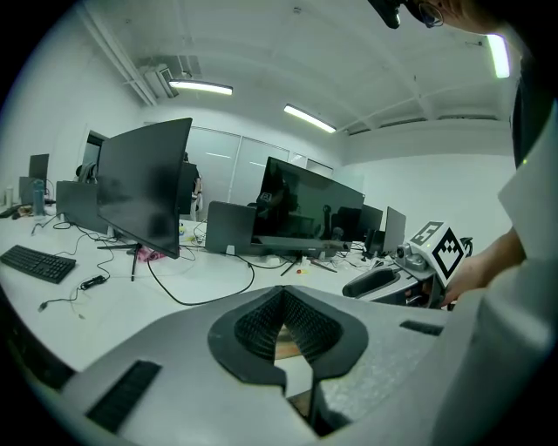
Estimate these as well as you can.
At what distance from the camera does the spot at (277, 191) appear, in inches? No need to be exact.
20in from the camera.
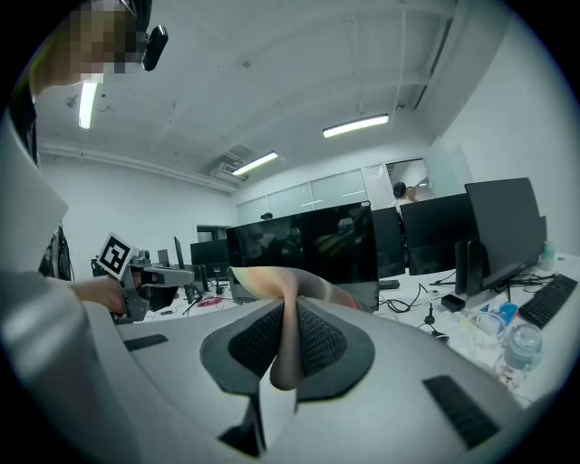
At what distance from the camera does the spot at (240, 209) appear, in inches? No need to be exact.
159in from the camera.
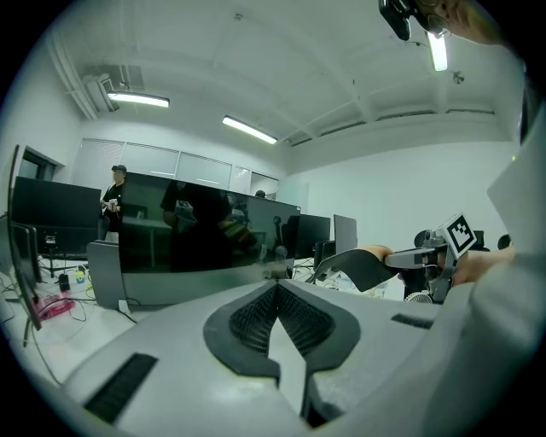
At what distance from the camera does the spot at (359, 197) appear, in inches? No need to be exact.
91in from the camera.
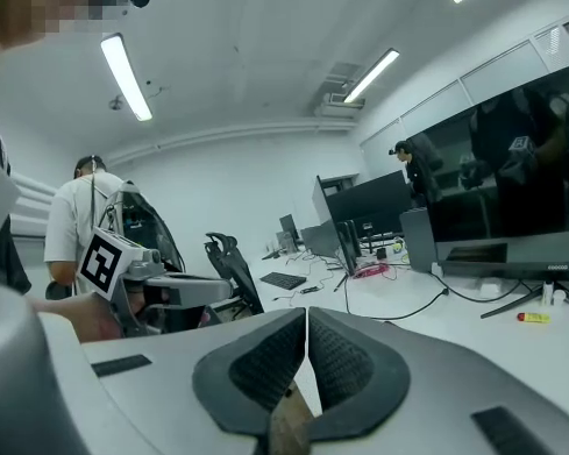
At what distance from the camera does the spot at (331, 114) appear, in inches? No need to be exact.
128in from the camera.
